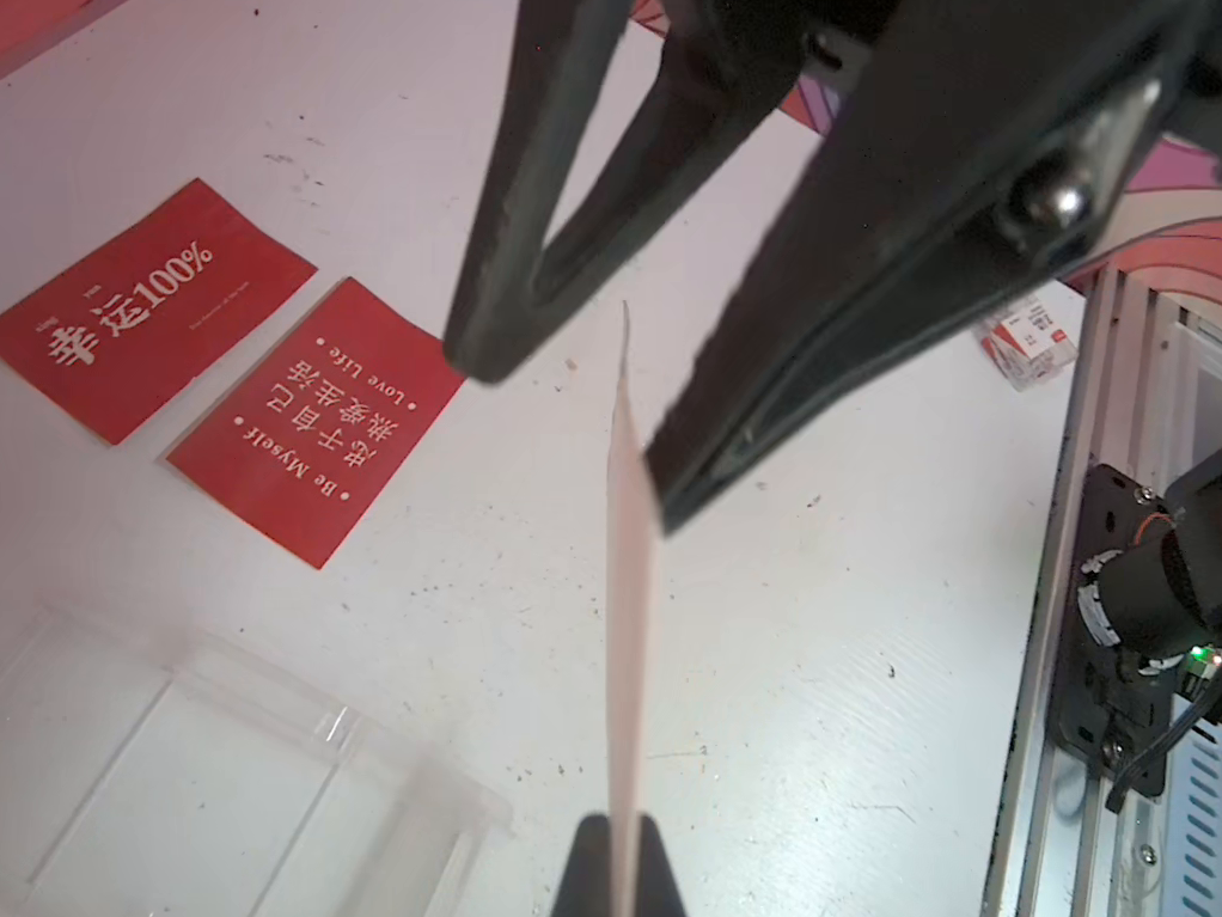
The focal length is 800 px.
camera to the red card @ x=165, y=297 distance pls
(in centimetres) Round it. 45 centimetres
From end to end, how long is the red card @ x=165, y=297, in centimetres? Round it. 14 centimetres
